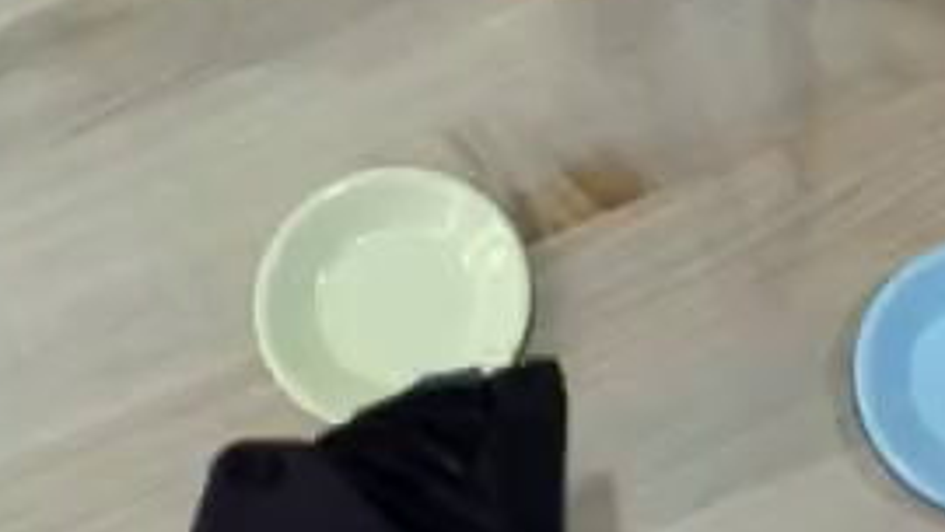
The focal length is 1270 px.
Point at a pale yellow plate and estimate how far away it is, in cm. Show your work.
Pixel: (390, 281)
Edge pixels: (257, 328), (519, 239)
Apparent span = sqrt((519 - 257)**2 + (328 - 239)**2) = 277 px
Actual span ~ 7.9 cm
Depth = focal length * actual span / apparent span = 1270 * 7.9 / 277 = 36.2 cm
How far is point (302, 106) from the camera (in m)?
0.39
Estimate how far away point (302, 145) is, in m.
0.39
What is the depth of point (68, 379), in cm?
37.4
